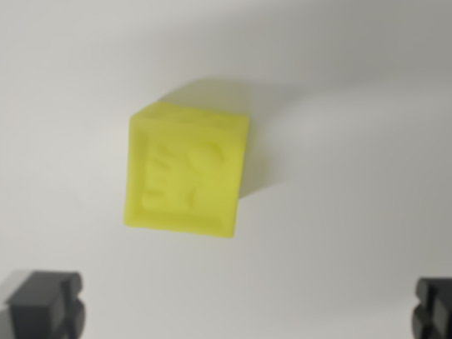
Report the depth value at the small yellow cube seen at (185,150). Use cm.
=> 20.4 cm
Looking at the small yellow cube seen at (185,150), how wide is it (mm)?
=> 56 mm
